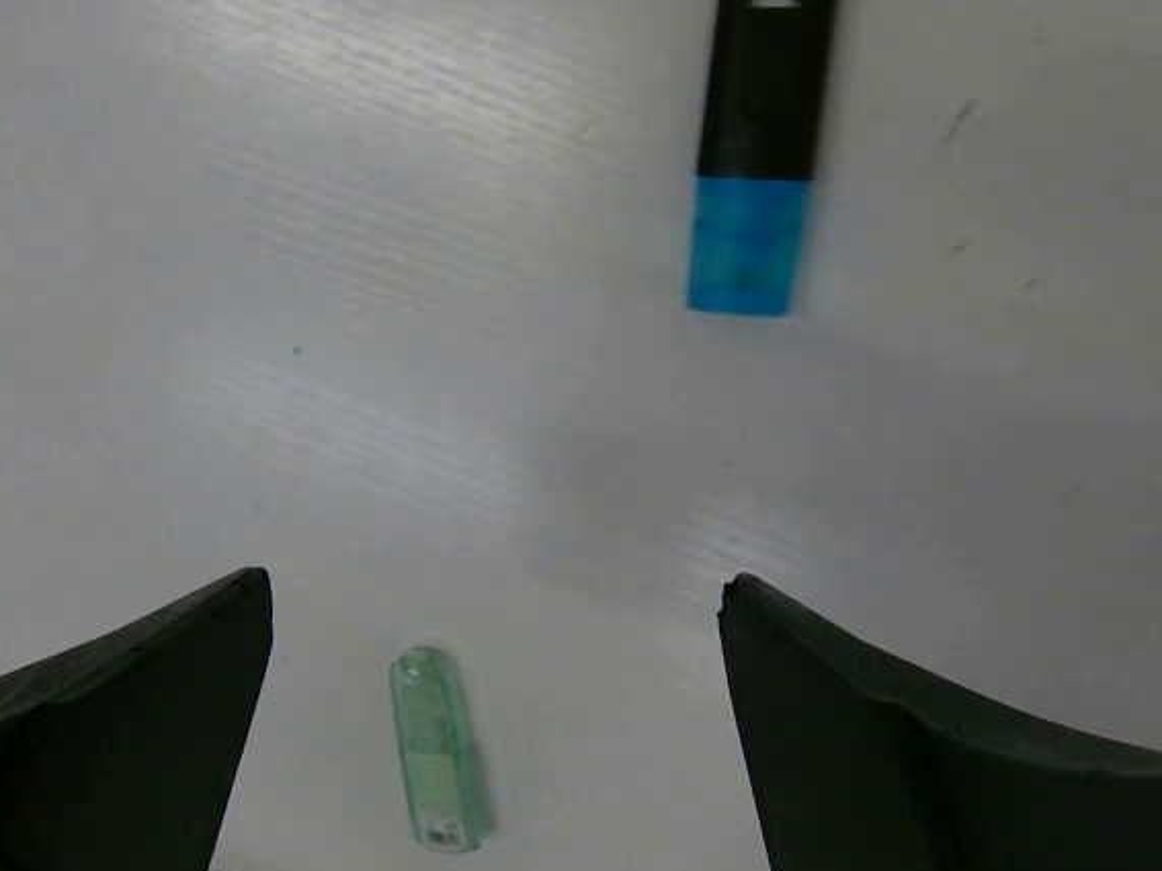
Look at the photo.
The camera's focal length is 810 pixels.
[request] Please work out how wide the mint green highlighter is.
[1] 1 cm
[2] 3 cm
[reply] [2] 3 cm
